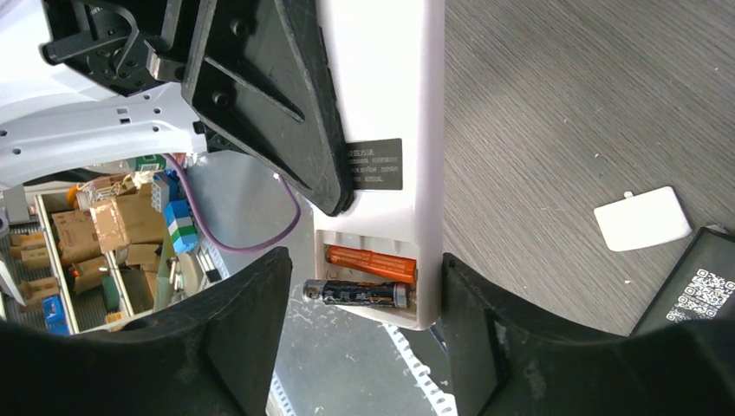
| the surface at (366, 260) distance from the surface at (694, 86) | 24 centimetres |
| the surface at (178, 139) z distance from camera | 38 centimetres |
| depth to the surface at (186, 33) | 15 centimetres |
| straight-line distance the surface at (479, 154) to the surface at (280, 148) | 24 centimetres |
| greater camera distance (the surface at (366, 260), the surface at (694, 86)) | The surface at (694, 86) |
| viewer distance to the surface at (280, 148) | 14 centimetres |
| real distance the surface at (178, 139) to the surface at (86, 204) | 391 centimetres |
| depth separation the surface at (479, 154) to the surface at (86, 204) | 311 centimetres |
